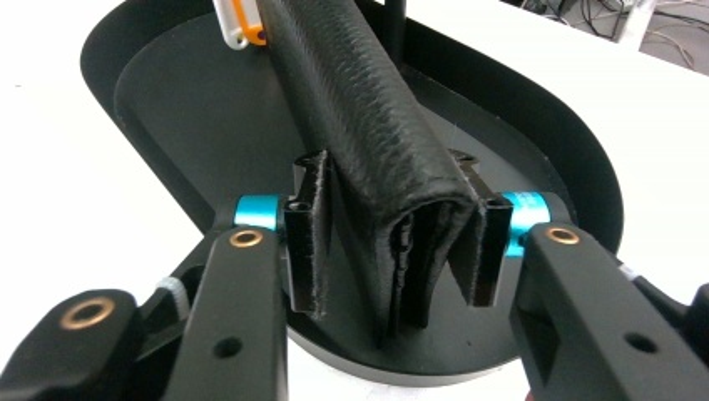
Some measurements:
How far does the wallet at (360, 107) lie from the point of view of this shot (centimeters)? approx. 10.0 centimeters
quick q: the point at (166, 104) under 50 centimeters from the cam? yes
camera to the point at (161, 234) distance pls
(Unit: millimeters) approx. 162 millimeters
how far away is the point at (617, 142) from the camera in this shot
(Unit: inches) approx. 7.5 inches
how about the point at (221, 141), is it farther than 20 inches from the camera no
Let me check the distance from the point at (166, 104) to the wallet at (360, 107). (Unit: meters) approx. 0.162 meters
